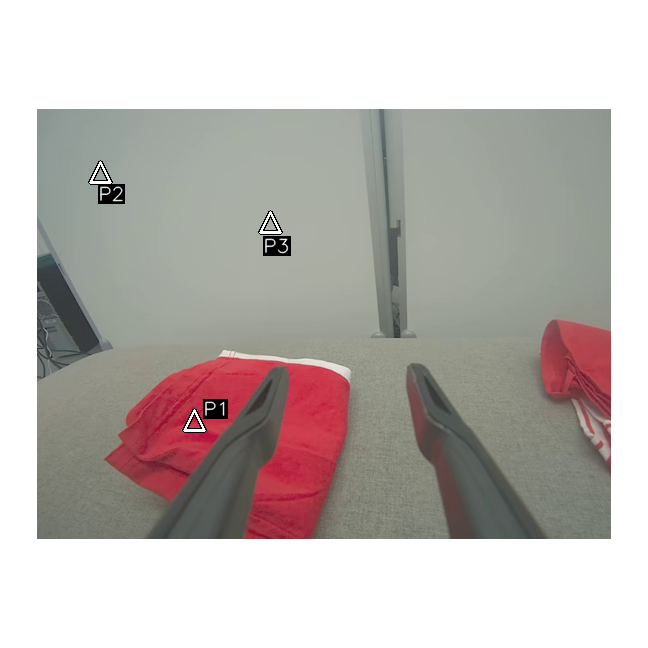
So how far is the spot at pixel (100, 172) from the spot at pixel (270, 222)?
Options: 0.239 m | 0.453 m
0.453 m

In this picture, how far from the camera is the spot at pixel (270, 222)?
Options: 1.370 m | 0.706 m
0.706 m

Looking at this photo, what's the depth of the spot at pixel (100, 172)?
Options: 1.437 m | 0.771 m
0.771 m

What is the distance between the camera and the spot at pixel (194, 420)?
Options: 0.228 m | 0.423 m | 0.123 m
0.228 m

